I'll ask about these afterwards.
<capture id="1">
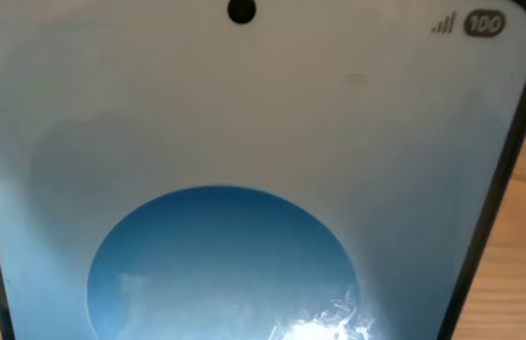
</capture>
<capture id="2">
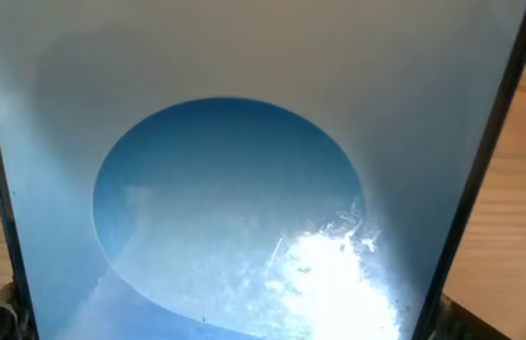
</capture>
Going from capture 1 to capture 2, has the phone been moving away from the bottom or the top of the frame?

the bottom

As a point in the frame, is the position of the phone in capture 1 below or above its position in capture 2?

below

